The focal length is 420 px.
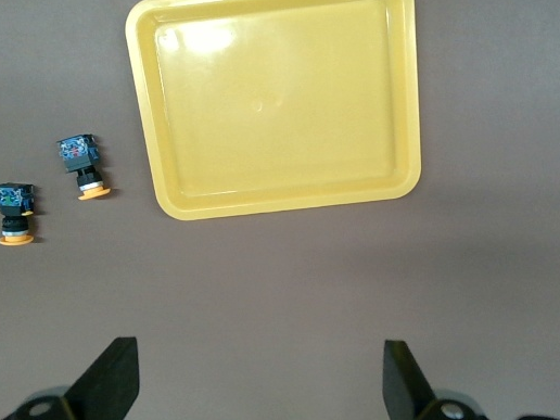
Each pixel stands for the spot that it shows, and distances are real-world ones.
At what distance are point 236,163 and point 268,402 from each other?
1.194 ft

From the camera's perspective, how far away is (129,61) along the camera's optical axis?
0.517 m

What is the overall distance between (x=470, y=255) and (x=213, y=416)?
448 millimetres

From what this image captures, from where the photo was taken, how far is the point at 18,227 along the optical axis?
552mm

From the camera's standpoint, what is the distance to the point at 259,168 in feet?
1.793

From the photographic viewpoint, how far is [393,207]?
1.814 ft

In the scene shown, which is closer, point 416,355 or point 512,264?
point 512,264

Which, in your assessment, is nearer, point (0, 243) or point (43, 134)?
point (43, 134)

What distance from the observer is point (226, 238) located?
573 millimetres

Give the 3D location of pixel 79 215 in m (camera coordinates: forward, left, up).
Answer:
(0.573, 0.270, -0.007)

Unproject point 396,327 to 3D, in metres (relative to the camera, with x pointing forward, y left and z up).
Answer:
(0.598, -0.167, -0.167)

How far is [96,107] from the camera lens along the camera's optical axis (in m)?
0.534

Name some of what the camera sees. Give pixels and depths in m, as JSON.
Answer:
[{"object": "yellow tray", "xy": [278, 99], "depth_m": 0.522}]

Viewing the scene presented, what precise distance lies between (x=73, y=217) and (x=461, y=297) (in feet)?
1.791

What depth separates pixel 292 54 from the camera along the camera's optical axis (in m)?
0.507

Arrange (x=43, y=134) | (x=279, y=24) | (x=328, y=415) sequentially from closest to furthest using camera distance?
(x=279, y=24) → (x=43, y=134) → (x=328, y=415)

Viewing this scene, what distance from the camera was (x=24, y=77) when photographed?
52.7 centimetres

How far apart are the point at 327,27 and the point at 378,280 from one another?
33.8cm
